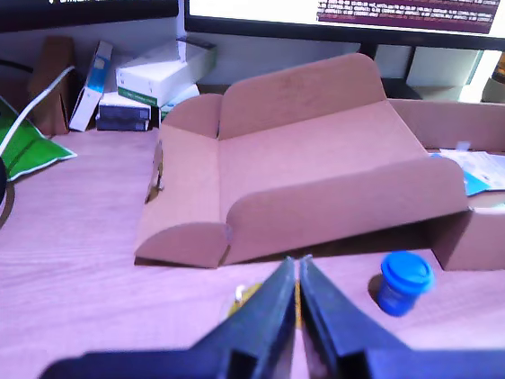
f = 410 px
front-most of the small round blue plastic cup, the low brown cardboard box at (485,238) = The small round blue plastic cup.
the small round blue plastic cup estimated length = 1.9 in.
